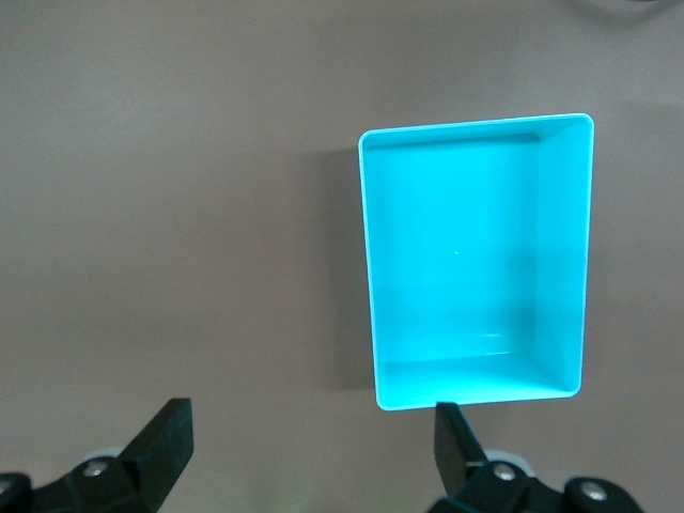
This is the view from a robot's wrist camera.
is the turquoise bin at [577, 257] nearer to camera compared to the point at [642, 233] Yes.
Quick one: depth of the point at [384, 24]? Approx. 49.2 cm.
Find the distance between the point at [642, 233] and the turquoise bin at [577, 257]. Approx. 15.7 cm.
